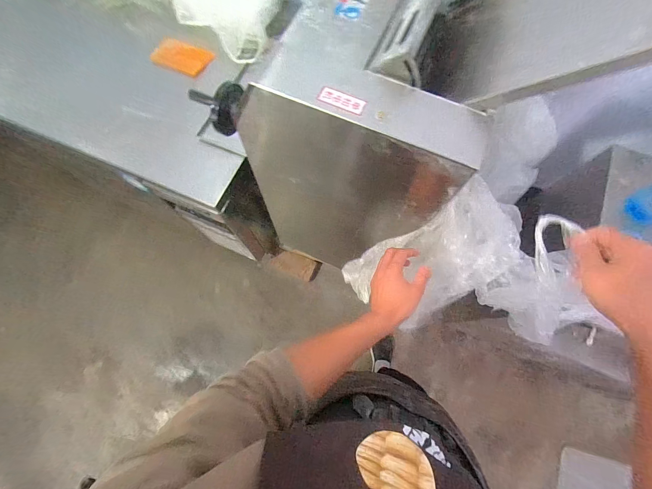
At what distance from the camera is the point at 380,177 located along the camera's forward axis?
2.162 feet

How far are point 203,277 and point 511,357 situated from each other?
1.564 metres

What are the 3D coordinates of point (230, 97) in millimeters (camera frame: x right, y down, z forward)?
(-171, -261, 524)

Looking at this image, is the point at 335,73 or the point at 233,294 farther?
the point at 233,294

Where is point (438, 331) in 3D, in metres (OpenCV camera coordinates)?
(0.542, 0.419, 1.419)

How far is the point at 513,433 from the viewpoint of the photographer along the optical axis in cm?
132.9

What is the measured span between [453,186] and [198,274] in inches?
54.45

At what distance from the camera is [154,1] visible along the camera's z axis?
3.388ft

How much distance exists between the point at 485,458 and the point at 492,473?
0.057 m

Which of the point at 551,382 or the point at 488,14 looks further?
the point at 551,382

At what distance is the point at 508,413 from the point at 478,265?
3.909 feet

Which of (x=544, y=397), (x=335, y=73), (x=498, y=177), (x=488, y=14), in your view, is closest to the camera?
(x=335, y=73)

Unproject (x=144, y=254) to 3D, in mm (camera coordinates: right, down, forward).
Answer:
(-1020, 57, 1648)

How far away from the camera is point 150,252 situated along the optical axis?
1.646 m

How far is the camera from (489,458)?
1306mm

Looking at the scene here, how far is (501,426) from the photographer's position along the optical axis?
52.68 inches

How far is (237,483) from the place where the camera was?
0.679 ft

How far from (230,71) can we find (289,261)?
2.862 feet

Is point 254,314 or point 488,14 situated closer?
point 488,14

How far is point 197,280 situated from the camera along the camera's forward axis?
150.9cm

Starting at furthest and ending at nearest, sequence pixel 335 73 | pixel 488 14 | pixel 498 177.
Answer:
pixel 498 177 > pixel 488 14 > pixel 335 73

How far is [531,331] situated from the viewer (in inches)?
22.98

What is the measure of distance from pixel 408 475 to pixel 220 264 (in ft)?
4.539
